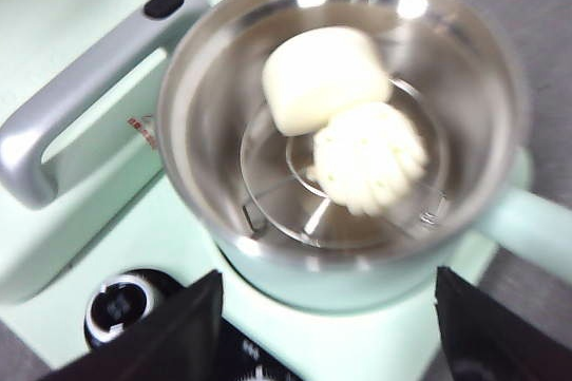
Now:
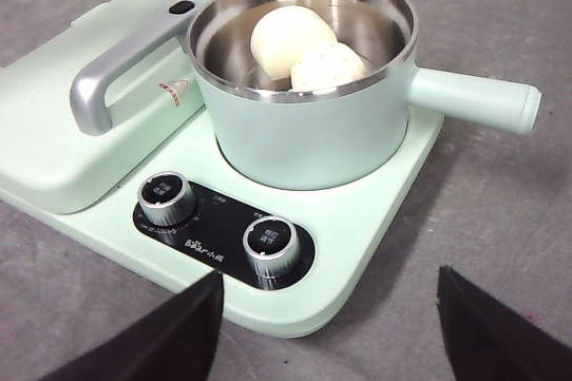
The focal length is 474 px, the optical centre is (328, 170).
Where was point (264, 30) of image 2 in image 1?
[282, 69]
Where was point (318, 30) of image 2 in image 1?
[363, 78]
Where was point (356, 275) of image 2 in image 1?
out of view
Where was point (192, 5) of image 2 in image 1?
[180, 1]
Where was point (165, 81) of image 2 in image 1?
[137, 116]
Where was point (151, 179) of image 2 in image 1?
[105, 289]
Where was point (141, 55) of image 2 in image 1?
[98, 92]
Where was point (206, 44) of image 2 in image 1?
[192, 91]
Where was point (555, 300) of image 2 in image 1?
out of view
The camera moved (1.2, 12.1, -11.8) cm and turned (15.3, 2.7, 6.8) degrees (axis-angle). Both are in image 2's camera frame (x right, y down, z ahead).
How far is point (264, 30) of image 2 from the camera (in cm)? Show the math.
Same point in image 1: (282, 69)
Lens distortion: small
Without the rotation = (282, 69) rotated by (-15.3, -2.7, -6.8) degrees = (256, 204)
Parallax in y = 204 - 30 = 174 px
Pixels from centre = 204 - 170 = 34 px
Depth = (focal length × move down - pixels from centre × move ahead) / parallax = (474 × 12.1 - 34 × (-11.8)) / 174 = (5735.4 - (-401.2)) / 174 = 6136.6 / 174 = 35.3 cm
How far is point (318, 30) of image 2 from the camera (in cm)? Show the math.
Same point in image 1: (363, 78)
Lens distortion: small
Without the rotation = (363, 78) rotated by (-15.3, -2.7, -6.8) degrees = (337, 203)
Parallax in y = 203 - 30 = 173 px
Pixels from centre = 203 - 170 = 33 px
Depth = (focal length × move down - pixels from centre × move ahead) / parallax = (474 × 12.1 - 33 × (-11.8)) / 173 = (5735.4 - (-389.4)) / 173 = 6124.8 / 173 = 35.4 cm
